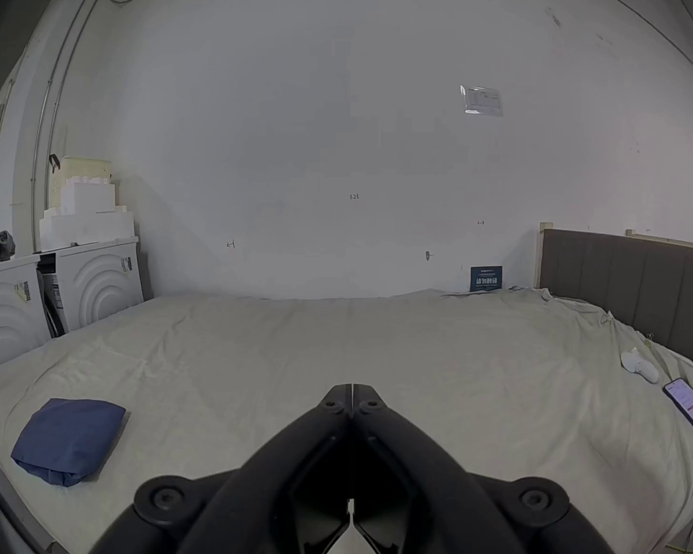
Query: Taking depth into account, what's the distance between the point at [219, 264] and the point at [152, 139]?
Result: 92.3cm
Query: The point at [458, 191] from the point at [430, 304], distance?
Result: 56.3cm
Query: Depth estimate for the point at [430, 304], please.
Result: 103.0cm
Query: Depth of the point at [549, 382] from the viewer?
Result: 44.1cm
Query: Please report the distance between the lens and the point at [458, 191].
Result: 115.3cm
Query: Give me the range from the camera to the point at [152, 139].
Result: 121.3cm
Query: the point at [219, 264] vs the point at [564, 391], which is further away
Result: the point at [219, 264]
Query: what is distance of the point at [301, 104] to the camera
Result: 112.6cm
